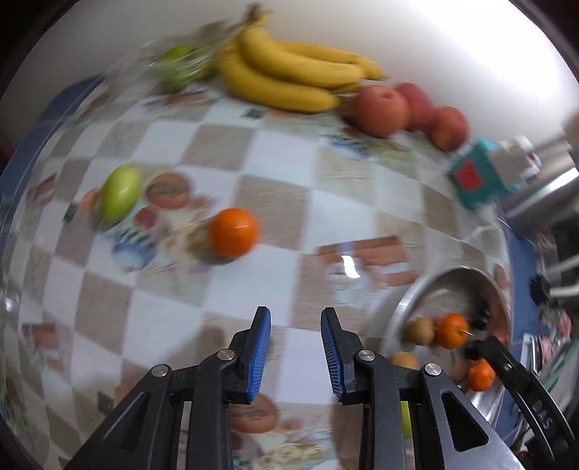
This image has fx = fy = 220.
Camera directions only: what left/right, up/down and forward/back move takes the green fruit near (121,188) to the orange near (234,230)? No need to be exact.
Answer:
10 centimeters to the right, 4 centimeters down, 1 centimeter forward
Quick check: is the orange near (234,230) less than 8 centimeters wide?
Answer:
yes
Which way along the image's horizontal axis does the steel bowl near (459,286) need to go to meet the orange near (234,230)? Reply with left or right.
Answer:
left
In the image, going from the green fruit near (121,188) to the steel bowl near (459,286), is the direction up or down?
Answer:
down
